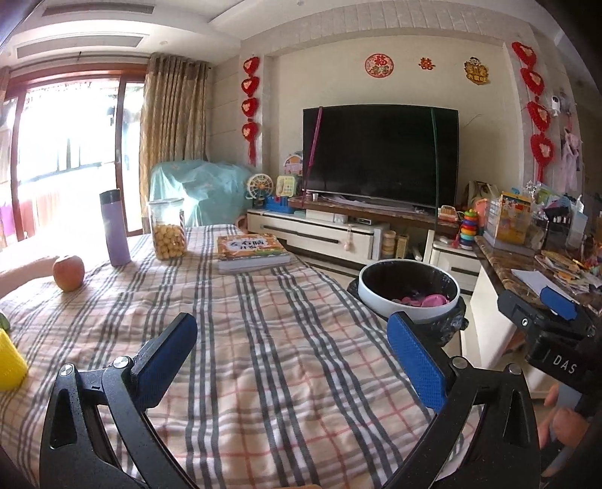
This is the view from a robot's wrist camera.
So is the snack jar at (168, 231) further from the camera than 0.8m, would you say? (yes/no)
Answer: No
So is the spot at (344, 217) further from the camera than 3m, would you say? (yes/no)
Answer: No
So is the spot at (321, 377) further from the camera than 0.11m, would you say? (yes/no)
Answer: Yes
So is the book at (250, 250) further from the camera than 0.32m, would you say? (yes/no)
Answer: Yes
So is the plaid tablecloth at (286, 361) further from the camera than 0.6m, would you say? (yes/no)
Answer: No
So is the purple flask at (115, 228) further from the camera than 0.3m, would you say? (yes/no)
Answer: Yes
